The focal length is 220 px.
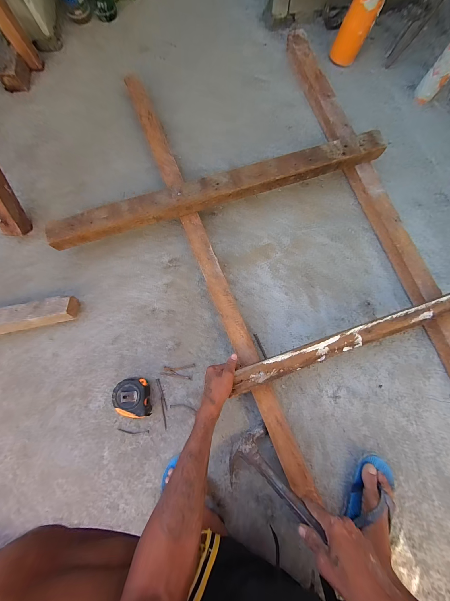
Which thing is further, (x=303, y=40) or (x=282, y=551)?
(x=303, y=40)

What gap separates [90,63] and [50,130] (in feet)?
1.09

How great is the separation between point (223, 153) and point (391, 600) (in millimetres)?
934

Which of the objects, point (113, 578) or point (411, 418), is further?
point (411, 418)

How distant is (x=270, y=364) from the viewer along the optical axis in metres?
0.47

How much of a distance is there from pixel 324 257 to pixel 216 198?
0.33 metres

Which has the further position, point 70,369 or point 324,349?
point 70,369

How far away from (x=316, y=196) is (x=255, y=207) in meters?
0.19

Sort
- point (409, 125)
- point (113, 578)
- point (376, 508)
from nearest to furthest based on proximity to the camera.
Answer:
point (113, 578)
point (376, 508)
point (409, 125)

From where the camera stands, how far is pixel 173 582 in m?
0.25

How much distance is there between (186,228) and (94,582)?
601mm

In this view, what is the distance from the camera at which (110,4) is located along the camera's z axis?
2.574 feet

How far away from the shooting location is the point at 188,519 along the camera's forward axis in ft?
0.95

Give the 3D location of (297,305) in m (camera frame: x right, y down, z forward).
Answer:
(0.193, 0.012, 0.578)

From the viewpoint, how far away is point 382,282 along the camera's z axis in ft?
1.93

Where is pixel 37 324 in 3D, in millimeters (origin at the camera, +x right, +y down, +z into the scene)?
(-466, 59, 545)

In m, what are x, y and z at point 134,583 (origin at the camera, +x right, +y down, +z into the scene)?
(-0.098, 0.308, 0.238)

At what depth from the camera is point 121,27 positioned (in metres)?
0.81

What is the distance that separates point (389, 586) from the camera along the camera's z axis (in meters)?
0.27

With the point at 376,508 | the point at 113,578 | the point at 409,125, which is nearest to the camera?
the point at 113,578

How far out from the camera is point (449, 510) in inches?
18.93

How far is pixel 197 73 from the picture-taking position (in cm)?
76.5

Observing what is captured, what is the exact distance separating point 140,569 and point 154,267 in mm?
541
